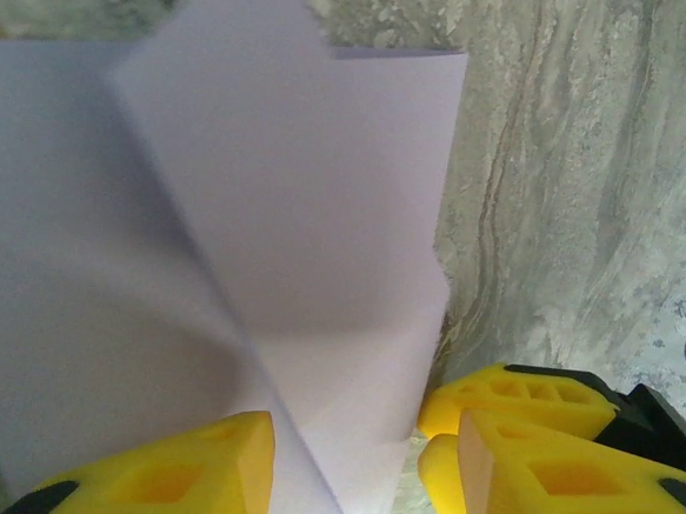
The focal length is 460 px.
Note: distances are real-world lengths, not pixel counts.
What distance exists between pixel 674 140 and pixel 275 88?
28.6 cm

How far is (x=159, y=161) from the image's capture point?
0.215 ft

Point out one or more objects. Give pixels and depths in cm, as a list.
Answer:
- paper (294, 274): 9.3 cm

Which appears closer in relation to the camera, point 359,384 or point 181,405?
point 181,405

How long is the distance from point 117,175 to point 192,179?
1.1 centimetres

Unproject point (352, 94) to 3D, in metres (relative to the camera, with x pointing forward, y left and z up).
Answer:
(0.084, -0.002, 0.030)

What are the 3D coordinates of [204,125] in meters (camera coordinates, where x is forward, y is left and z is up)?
(0.068, 0.020, 0.019)

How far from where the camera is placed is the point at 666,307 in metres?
0.616

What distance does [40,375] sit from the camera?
67mm

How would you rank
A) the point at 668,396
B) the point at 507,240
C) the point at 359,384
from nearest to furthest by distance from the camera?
1. the point at 359,384
2. the point at 507,240
3. the point at 668,396

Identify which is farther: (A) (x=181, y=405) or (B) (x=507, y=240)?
(B) (x=507, y=240)

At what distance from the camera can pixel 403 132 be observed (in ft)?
0.321

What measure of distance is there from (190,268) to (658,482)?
0.075 m

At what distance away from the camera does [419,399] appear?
0.528ft

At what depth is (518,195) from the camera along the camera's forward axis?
15.0 centimetres

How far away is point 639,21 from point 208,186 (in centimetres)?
16.9

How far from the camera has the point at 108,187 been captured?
0.205ft

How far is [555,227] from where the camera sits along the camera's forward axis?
18.7 centimetres
